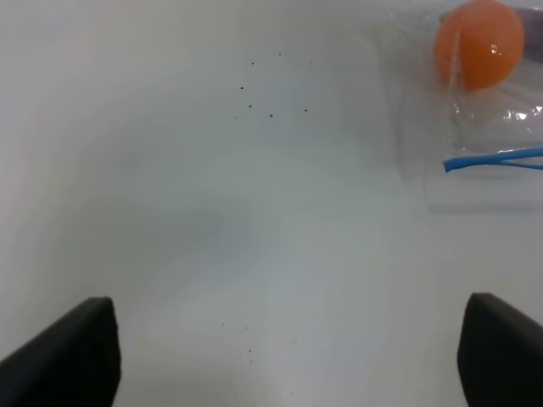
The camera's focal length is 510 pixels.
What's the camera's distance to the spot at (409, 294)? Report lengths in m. Maybe 0.389 metres.
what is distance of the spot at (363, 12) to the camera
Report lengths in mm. That's 574 millimetres.
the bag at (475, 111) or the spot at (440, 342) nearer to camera The spot at (440, 342).
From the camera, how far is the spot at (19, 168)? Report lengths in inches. Estimated at 18.4 inches.
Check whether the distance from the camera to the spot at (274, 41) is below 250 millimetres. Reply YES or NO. NO
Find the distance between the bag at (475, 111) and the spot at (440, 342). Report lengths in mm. Close to 240 millimetres.
